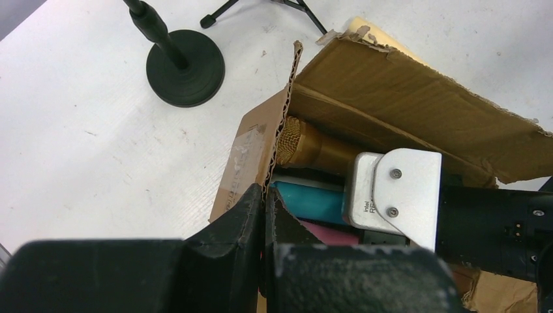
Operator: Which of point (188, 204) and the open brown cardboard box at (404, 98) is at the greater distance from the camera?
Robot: point (188, 204)
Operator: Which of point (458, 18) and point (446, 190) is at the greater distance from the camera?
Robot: point (458, 18)
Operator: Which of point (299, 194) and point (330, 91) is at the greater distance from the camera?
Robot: point (299, 194)
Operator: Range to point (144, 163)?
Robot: 15.7 inches
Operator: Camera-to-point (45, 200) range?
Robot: 15.5 inches
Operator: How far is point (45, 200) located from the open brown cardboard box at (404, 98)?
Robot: 18.5 inches
